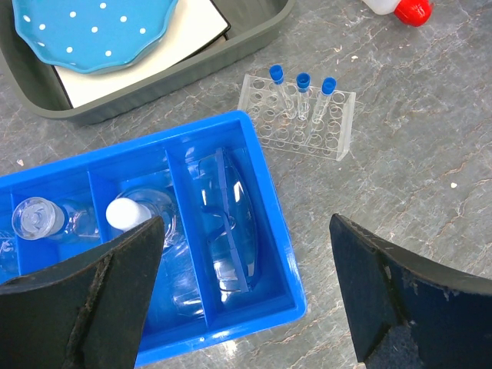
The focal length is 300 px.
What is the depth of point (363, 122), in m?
0.377
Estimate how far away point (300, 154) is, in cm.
37.0
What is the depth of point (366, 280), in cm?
10.3
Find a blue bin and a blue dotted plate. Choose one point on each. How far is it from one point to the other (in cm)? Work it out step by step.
Blue bin: at (161, 159), depth ≈ 32.8 cm
Blue dotted plate: at (86, 36), depth ≈ 35.7 cm
Difference across the image ≈ 18.0 cm
Depth difference = 35.7 − 32.8 = 2.9 cm
Straight-line distance = √(difference across the image² + depth difference²) = √(18.0² + 2.9²) = 18.2 cm
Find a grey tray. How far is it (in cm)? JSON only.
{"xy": [247, 41], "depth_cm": 34.2}
